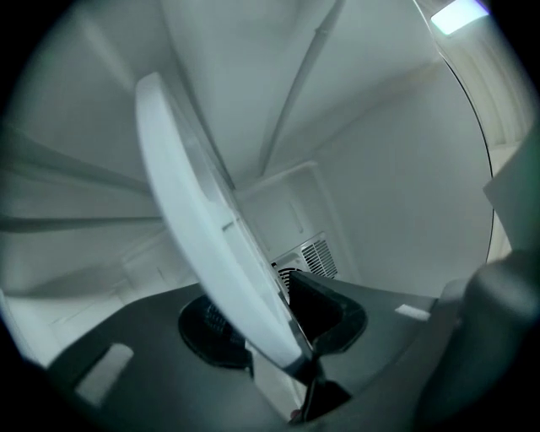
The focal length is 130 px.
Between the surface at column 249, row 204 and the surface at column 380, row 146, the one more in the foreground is the surface at column 380, row 146.
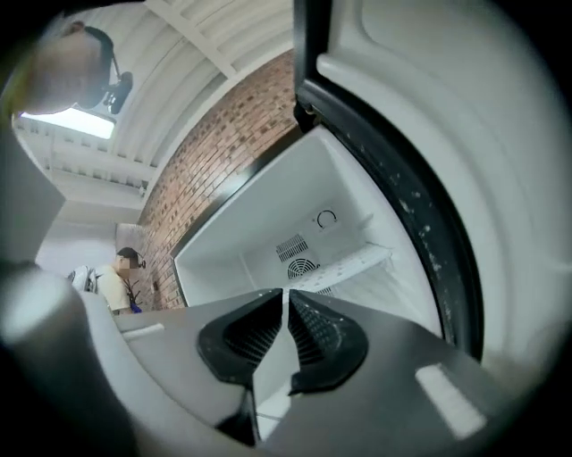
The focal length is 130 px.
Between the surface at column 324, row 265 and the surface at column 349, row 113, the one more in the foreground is the surface at column 349, row 113.
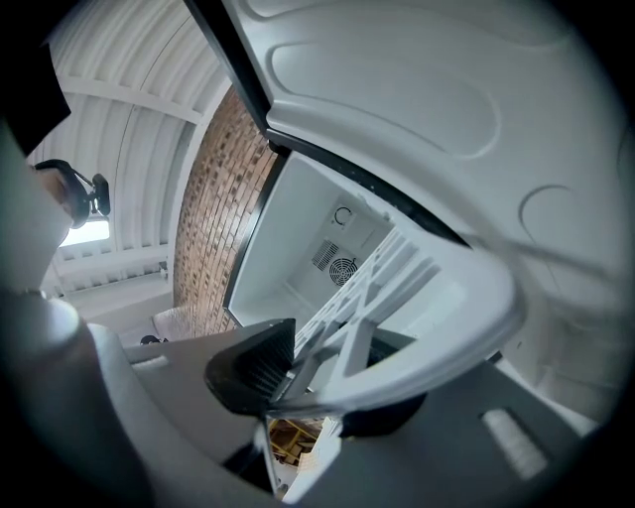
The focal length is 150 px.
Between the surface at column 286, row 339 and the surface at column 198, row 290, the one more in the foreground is the surface at column 286, row 339.
